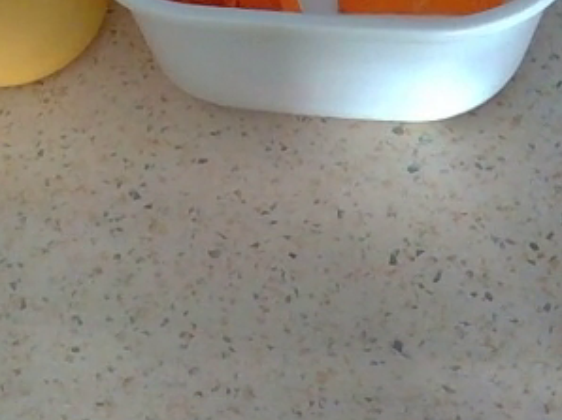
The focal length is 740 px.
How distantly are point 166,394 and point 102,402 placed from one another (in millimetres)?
22

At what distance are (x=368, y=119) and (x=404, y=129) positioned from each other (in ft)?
0.047

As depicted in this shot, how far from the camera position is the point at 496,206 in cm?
26.0

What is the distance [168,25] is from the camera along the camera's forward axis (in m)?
0.239

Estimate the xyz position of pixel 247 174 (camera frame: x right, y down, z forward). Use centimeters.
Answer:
(-1.2, -1.3, 27.7)

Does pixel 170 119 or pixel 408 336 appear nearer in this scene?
pixel 408 336

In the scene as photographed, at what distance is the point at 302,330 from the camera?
24.5cm

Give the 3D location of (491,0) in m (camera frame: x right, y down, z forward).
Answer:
(0.080, -0.079, 0.289)

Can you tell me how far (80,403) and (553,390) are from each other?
0.502ft

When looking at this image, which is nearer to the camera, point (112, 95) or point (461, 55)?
point (461, 55)

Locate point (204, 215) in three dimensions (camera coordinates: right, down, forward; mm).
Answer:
(-28, 2, 270)

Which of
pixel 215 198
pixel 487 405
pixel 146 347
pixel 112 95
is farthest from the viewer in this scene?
pixel 112 95

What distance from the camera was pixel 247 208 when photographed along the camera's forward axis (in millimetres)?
269

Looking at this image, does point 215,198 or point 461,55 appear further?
point 215,198

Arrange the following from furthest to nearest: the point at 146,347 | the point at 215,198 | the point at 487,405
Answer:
the point at 215,198 → the point at 146,347 → the point at 487,405

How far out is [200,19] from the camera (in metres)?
0.227

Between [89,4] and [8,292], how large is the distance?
113 mm

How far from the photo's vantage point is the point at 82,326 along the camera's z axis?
0.253 m

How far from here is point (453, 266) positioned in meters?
0.251

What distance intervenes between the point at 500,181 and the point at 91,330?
0.153 m

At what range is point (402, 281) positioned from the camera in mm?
250

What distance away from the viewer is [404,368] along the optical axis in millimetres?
235

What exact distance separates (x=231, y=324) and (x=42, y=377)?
0.218ft
